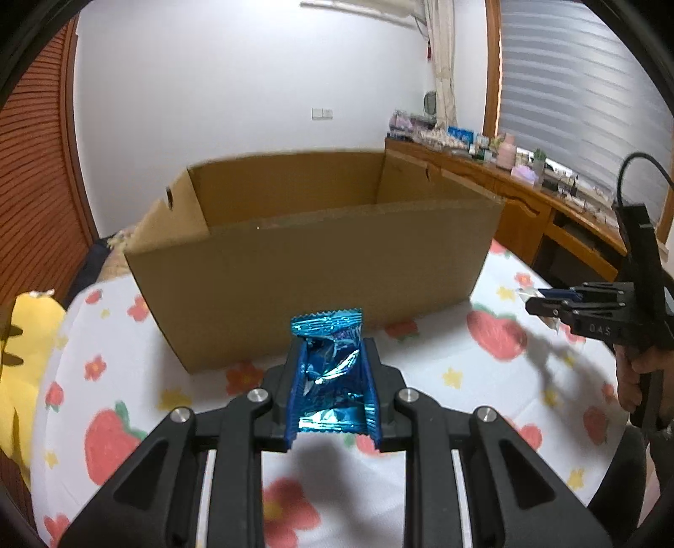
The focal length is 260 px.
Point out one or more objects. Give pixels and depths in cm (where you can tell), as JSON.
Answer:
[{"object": "yellow soft toy", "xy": [21, 358]}, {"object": "open cardboard box", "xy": [312, 270], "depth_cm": 14.7}, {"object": "shiny blue snack packet", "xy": [331, 380], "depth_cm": 10.4}]

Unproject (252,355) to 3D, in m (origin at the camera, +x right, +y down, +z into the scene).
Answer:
(-0.059, 0.054, 0.177)

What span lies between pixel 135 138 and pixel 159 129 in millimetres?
179

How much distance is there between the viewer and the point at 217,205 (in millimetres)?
292

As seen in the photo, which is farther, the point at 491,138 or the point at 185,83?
the point at 491,138

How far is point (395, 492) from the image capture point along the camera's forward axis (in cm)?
10.8

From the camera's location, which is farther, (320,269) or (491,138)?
(491,138)

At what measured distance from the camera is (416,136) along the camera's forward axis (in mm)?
1544

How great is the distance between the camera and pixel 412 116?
62.39 inches

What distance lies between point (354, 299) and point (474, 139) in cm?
185.9

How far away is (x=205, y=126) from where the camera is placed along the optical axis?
4.297ft

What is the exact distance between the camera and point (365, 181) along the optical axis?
34.6 cm

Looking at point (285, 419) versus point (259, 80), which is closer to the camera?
point (285, 419)

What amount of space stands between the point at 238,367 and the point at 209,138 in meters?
1.727

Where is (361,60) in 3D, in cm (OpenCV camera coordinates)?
(20.6, -162.8, 138.4)

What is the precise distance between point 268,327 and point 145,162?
1.814 meters

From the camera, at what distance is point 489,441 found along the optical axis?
0.052m

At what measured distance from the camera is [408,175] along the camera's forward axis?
1.035ft
